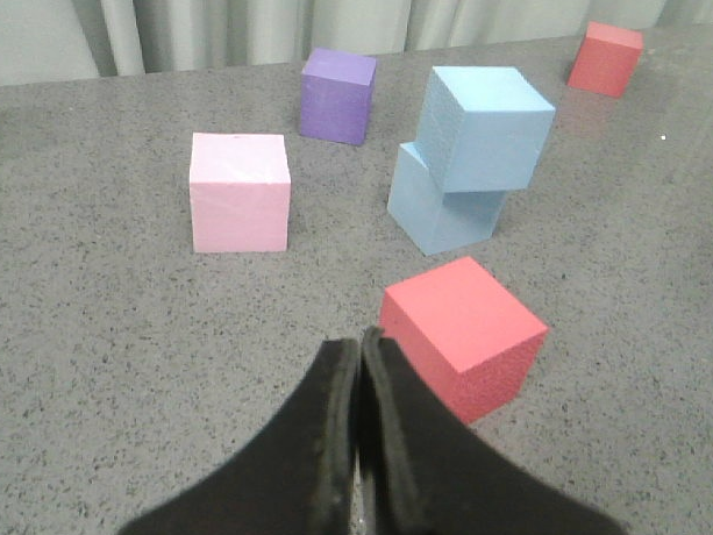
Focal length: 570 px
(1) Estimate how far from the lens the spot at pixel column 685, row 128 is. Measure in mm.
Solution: 620 mm
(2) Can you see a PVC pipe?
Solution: no
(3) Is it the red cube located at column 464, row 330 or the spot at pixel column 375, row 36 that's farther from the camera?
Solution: the spot at pixel column 375, row 36
